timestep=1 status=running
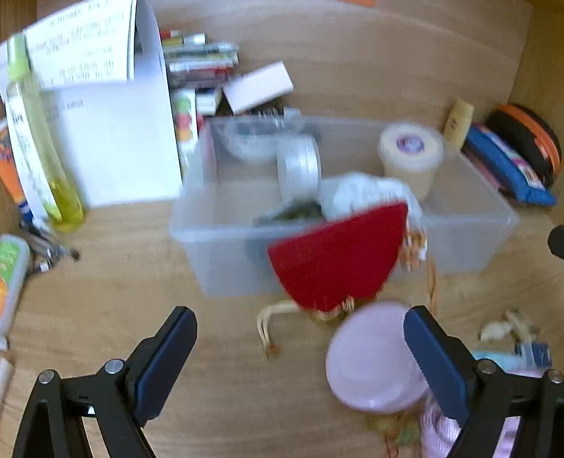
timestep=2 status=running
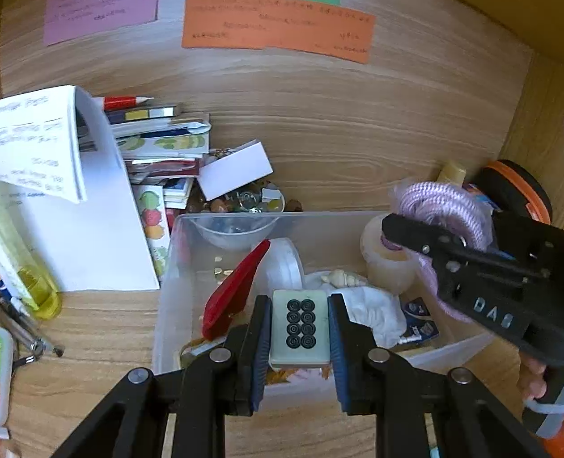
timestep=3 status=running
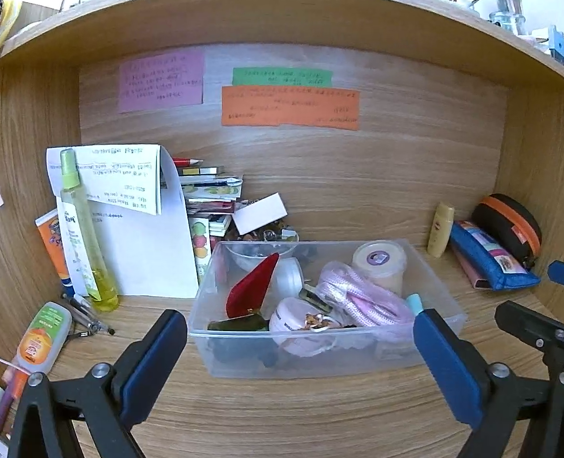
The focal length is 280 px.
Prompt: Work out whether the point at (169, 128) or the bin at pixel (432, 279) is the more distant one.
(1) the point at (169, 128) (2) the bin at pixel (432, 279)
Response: (1) the point at (169, 128)

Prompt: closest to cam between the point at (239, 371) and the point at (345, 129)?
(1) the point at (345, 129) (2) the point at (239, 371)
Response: (2) the point at (239, 371)

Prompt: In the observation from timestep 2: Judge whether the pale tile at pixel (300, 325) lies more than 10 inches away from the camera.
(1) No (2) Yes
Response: (1) No

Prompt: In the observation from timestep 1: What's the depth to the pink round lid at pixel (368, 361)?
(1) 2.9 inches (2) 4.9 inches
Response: (2) 4.9 inches

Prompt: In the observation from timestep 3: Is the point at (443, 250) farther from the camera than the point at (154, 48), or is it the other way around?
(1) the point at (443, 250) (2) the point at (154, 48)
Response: (1) the point at (443, 250)

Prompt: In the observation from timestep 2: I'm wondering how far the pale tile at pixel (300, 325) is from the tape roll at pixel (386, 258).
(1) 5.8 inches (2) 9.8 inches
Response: (1) 5.8 inches

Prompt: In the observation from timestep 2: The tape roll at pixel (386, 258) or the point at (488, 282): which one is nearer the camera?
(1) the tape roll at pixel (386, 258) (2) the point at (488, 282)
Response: (2) the point at (488, 282)

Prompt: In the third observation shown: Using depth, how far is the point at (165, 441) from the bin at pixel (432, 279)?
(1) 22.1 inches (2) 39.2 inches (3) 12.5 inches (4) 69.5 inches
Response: (3) 12.5 inches

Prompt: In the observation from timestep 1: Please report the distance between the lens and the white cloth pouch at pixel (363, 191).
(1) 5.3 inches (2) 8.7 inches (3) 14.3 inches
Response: (2) 8.7 inches

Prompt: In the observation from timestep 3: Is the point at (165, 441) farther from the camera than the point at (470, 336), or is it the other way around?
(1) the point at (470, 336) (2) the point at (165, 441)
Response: (1) the point at (470, 336)

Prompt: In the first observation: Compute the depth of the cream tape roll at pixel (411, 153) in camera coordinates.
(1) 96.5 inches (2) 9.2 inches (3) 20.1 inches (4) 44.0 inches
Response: (2) 9.2 inches

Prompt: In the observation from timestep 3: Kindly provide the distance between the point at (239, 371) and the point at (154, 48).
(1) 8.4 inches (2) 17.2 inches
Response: (2) 17.2 inches

